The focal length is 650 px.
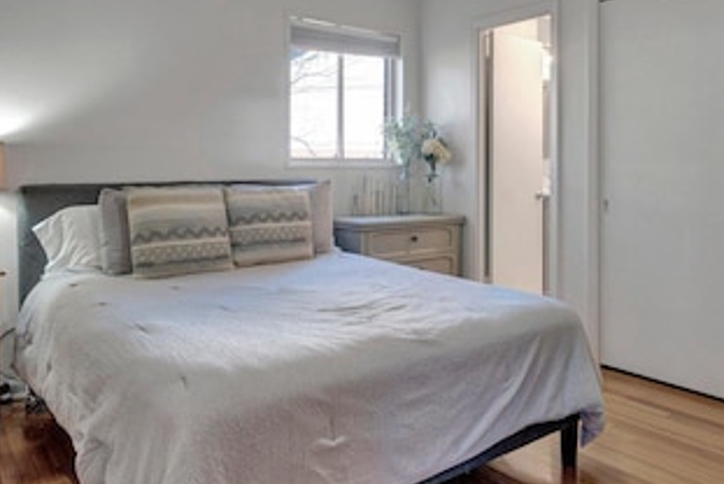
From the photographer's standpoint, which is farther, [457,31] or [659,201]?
[457,31]

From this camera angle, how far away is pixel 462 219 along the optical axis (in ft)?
14.8

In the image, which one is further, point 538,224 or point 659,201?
point 538,224

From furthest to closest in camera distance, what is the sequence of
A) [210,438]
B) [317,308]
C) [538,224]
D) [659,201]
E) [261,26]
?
[538,224] → [261,26] → [659,201] → [317,308] → [210,438]

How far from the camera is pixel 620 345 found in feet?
12.0

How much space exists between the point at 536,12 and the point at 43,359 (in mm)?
3171

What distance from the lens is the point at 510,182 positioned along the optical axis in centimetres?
456

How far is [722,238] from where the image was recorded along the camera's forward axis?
3.09 m

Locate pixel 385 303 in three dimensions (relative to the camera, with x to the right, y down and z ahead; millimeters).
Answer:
(99, 218, 2474)

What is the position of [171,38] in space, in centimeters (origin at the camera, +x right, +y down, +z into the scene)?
(-109, -119, 376)

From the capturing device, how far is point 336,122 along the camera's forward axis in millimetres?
4534

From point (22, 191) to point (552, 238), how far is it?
2895 mm

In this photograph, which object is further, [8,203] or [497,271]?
[497,271]

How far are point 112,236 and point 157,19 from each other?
4.46ft

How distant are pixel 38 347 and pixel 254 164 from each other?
67.6 inches

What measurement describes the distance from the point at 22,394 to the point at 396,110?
9.51 feet

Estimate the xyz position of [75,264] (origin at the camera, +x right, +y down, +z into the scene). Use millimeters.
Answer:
(-1328, 79, 3241)

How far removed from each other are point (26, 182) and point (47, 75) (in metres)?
0.56

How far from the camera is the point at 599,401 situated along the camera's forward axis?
8.03ft

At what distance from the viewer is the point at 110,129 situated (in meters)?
3.64

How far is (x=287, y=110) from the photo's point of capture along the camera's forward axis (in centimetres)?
421

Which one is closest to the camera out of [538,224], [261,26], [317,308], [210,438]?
[210,438]

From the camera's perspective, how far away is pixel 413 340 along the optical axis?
2056 millimetres
